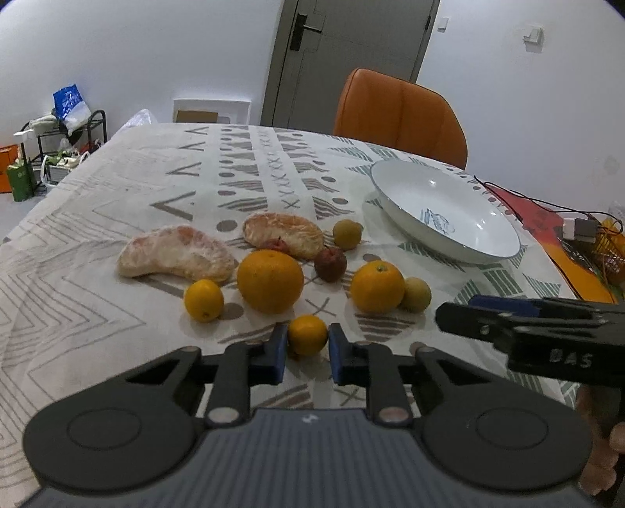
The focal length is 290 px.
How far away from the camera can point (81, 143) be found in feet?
4.122

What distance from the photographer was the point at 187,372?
3.03 inches

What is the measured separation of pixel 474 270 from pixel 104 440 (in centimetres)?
32.9

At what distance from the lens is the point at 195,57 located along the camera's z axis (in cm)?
123.0

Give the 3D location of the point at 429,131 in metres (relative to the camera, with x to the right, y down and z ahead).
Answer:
(0.376, -0.405, 0.787)

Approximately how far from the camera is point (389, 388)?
0.236ft

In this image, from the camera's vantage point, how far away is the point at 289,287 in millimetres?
178

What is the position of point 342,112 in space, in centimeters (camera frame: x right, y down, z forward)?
(8.1, -36.6, 64.6)

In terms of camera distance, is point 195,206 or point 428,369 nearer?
point 428,369

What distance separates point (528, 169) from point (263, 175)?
104.5cm

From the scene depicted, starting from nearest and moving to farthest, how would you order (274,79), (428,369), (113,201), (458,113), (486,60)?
(428,369), (113,201), (486,60), (458,113), (274,79)

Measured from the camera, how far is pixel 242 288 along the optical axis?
176mm

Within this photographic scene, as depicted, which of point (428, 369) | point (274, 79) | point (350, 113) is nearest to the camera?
point (428, 369)

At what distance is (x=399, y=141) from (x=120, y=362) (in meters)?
0.882

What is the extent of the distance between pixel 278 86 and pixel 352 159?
1.328m

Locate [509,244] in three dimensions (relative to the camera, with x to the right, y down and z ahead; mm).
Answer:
(240, -20, 288)

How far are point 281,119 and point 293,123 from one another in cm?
8.2

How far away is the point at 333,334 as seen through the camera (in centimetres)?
12.8

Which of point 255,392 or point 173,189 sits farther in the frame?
point 173,189

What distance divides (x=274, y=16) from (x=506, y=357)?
1.740 metres

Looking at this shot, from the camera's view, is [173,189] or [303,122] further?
[303,122]

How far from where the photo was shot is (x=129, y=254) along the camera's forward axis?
7.13 inches

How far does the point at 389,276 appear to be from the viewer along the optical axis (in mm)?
194
